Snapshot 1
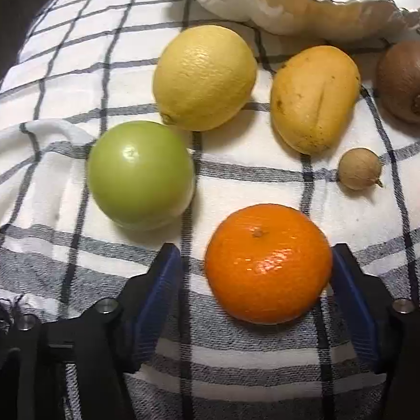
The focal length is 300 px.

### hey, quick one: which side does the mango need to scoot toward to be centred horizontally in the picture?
left

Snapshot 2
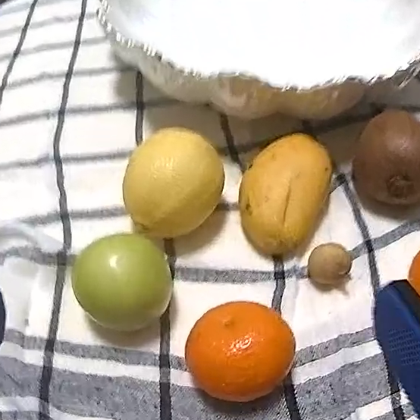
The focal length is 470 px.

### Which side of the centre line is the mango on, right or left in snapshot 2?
right

